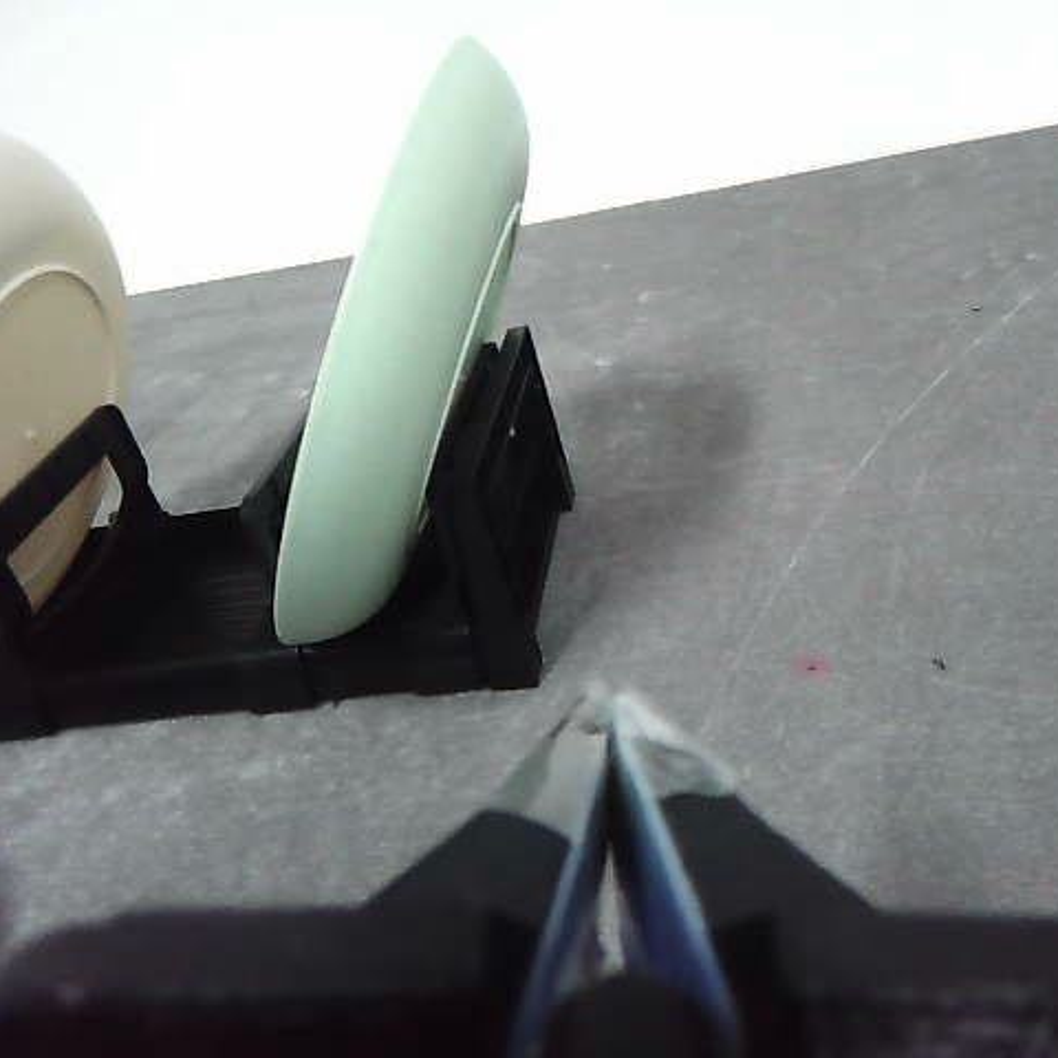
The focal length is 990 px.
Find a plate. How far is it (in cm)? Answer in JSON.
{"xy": [426, 281], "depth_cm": 24.0}
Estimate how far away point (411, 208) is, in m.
0.237
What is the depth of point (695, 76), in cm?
70.3
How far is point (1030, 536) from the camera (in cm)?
33.6
